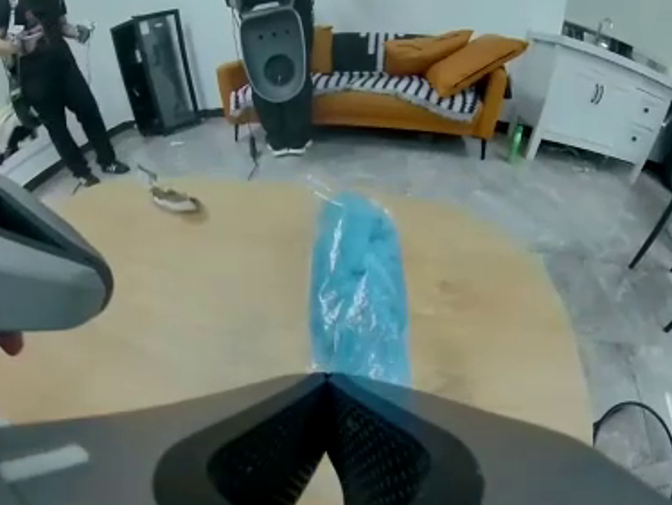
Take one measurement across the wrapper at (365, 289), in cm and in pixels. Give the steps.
Physical size: about 4.6 cm
Edge pixels: (312, 292), (405, 288)
Size in the image = sqrt((405 - 312)^2 + (292 - 288)^2) = 93 px
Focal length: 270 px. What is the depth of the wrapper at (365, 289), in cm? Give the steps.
Depth = focal length * physical size / size in the image = 270 * 4.6 / 93 = 13.4 cm
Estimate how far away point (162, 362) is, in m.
0.236
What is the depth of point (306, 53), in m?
1.189
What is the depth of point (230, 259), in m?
0.339
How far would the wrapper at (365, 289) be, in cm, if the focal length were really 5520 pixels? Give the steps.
Depth = focal length * physical size / size in the image = 5520 * 4.6 / 93 = 273.0 cm
